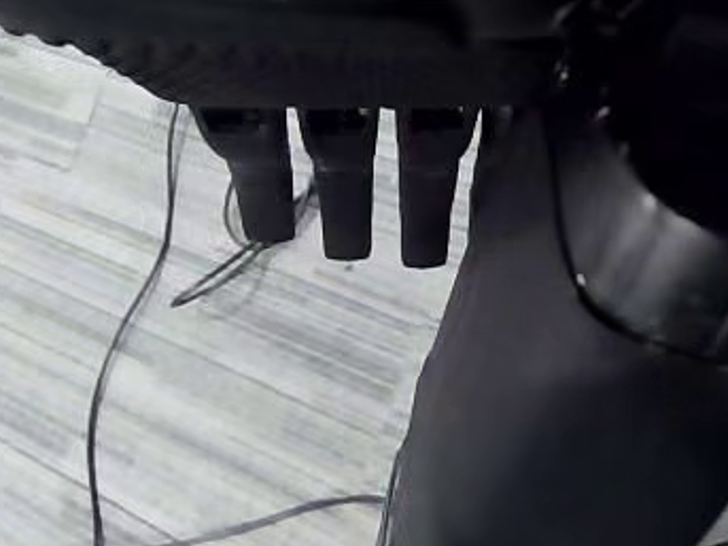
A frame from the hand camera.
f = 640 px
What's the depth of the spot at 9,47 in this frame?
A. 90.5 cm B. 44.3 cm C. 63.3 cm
A. 90.5 cm

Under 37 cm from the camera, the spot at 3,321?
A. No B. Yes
A. No

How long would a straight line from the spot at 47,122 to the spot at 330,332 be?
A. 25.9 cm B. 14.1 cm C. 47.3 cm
C. 47.3 cm

